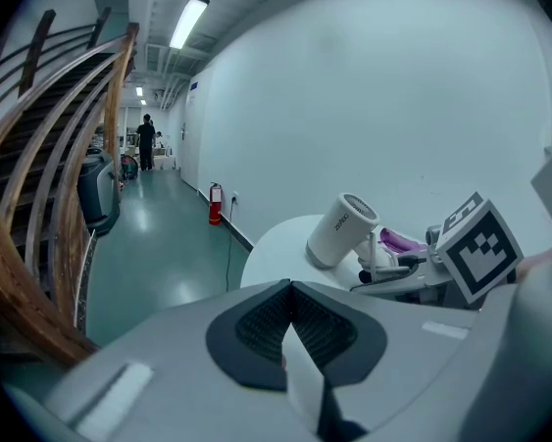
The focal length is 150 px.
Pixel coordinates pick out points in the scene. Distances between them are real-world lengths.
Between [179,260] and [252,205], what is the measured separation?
2.714 feet

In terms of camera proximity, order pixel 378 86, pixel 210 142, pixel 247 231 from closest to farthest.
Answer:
pixel 378 86
pixel 247 231
pixel 210 142

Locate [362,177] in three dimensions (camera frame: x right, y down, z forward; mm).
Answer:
(385, -191, 578)

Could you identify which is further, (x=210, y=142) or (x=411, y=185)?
(x=210, y=142)

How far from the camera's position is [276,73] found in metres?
0.80

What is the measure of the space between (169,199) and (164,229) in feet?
3.18

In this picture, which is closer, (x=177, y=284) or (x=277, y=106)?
(x=277, y=106)

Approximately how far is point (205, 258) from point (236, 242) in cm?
35.5

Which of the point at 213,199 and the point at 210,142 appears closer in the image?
the point at 213,199

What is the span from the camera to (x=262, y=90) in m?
0.93

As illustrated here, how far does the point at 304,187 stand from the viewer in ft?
2.70

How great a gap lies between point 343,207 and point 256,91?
53.52 inches

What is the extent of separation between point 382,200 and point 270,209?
0.74 metres

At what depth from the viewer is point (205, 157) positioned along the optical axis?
6.411 ft

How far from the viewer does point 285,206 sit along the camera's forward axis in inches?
37.81

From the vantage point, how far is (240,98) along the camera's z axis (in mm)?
1148

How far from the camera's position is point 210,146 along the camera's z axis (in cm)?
177.8

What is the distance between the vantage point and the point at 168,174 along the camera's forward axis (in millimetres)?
3485

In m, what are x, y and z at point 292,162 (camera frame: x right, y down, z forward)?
(0.099, -0.360, 0.852)

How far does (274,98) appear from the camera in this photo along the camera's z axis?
0.86 metres

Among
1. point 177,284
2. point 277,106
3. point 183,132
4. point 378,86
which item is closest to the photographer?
point 378,86

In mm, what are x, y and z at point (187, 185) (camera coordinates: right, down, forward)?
(-1885, -723, 2864)

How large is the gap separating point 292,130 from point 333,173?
39.5 centimetres
